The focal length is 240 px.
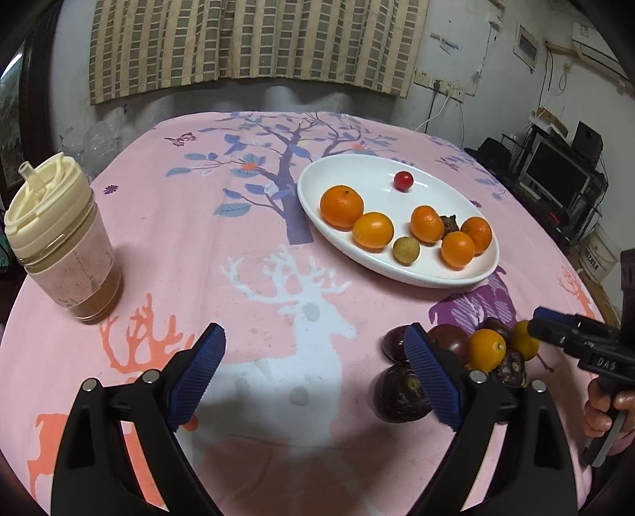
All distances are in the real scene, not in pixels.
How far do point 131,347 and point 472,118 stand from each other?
1.626 m

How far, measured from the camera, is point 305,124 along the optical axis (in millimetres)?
501

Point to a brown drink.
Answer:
[60, 238]

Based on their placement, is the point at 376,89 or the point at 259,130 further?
the point at 376,89

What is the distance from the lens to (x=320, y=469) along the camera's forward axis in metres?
0.106

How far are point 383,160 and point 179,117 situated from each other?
0.522 metres

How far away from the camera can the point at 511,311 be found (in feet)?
0.688

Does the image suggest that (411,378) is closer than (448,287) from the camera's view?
Yes

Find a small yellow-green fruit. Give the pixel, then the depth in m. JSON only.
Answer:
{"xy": [406, 250], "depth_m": 0.214}

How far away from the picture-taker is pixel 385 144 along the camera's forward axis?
1.666 feet

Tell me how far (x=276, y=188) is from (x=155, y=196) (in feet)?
0.523

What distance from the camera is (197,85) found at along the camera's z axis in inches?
29.29

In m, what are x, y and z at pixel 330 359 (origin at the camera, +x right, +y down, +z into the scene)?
(0.012, 0.068, 0.161)

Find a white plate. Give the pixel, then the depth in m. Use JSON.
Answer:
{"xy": [349, 167], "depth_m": 0.335}

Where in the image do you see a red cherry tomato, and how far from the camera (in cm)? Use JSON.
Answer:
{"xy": [403, 181], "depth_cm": 32.4}

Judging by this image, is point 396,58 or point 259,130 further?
point 396,58

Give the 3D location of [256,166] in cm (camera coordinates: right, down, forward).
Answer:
(-8.4, -13.9, 33.6)

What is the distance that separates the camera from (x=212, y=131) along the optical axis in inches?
16.43

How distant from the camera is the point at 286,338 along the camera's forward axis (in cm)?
16.7

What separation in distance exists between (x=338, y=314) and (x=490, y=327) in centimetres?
14.0

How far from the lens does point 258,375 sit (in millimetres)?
144
